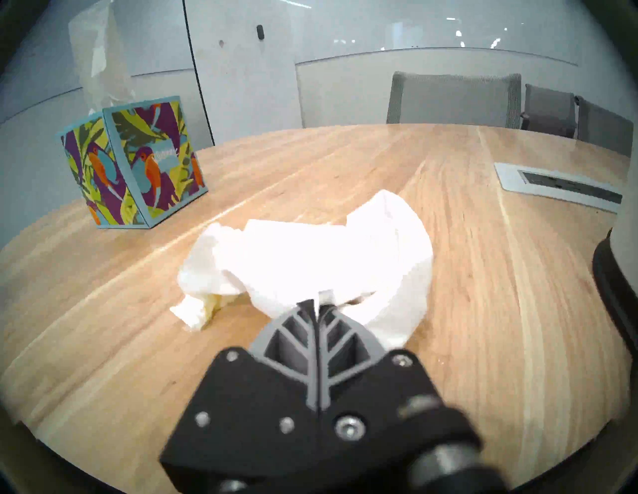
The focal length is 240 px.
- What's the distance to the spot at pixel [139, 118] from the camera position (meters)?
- 0.222 meters
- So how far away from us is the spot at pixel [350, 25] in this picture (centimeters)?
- 207.4 centimeters
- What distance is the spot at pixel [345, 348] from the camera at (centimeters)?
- 8.4 centimeters
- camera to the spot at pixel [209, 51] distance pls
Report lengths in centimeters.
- 159.1 centimeters
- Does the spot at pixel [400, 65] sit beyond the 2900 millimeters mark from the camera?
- No
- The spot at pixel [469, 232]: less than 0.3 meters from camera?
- Yes
